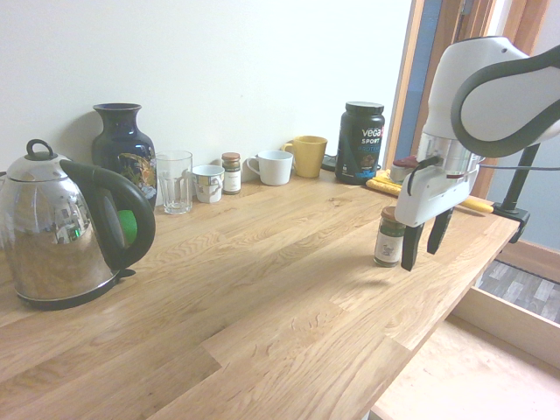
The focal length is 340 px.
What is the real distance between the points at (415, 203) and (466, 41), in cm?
21.9
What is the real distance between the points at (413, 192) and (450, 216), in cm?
16.6
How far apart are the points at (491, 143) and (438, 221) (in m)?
0.262
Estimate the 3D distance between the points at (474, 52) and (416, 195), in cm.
19.5
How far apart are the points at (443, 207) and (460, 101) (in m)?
0.210
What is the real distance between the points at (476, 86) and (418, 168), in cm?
13.8
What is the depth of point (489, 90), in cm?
35.2
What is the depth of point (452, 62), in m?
0.454
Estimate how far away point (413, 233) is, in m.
0.538
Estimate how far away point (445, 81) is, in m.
0.465
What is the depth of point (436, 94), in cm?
48.2
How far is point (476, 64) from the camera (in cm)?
43.8
